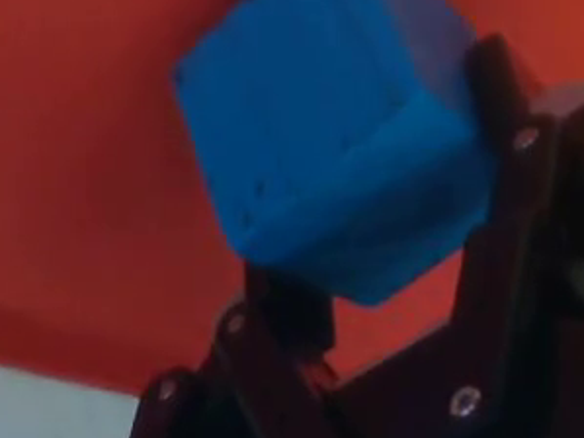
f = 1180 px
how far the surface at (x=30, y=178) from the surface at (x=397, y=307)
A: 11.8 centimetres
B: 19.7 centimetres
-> A
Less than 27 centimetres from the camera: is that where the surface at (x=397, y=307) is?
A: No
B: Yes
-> A
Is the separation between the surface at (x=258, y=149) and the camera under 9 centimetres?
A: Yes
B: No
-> B
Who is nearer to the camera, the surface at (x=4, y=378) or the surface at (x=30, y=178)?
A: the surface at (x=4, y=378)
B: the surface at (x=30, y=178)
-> B
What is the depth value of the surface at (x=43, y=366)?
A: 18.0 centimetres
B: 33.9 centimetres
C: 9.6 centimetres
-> B
